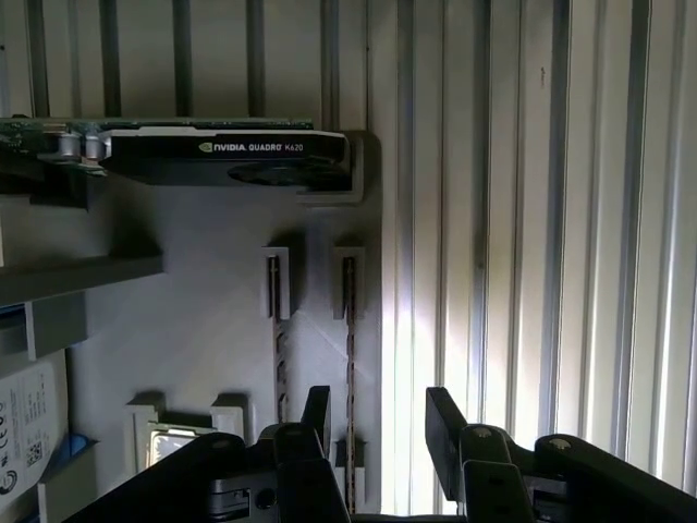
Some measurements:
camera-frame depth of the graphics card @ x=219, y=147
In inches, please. about 5.9 in
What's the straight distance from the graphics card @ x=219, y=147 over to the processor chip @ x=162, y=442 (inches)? about 6.5 in
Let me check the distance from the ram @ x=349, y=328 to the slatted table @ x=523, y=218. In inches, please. about 4.3 in
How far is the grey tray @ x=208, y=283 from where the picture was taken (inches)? about 9.0 in
